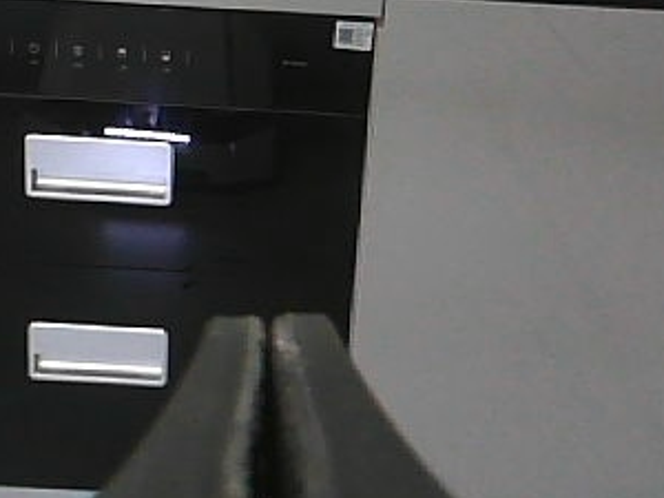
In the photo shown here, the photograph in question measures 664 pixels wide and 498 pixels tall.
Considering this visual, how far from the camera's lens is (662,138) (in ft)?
3.99

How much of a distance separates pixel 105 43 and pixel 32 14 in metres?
0.08

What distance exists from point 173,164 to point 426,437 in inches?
17.91

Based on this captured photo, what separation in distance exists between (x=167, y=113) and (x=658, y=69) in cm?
52.3

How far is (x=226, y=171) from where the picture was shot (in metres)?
1.20

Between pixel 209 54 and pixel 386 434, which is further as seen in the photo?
pixel 209 54

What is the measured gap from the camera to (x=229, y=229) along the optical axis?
1227 mm

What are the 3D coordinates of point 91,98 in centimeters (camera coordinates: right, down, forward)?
(-25.5, -15.9, 115.0)

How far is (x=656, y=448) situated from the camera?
4.591 ft

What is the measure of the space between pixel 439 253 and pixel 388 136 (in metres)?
0.15

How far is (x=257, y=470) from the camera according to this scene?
96mm

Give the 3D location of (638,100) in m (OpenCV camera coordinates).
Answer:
(0.329, -0.160, 1.195)

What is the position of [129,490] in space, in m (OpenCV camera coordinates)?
(-0.015, 0.017, 0.082)

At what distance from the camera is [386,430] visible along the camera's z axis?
0.09 meters

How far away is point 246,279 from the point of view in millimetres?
1257

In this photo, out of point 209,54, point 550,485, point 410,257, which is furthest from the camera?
point 550,485

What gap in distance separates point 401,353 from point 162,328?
0.28m

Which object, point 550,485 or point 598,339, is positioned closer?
point 598,339

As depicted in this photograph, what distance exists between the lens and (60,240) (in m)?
1.23

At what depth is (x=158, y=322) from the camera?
1.28m

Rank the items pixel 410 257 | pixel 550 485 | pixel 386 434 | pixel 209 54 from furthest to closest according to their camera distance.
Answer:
1. pixel 550 485
2. pixel 410 257
3. pixel 209 54
4. pixel 386 434

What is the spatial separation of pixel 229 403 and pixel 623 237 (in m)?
1.23

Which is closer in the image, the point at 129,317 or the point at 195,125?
the point at 195,125
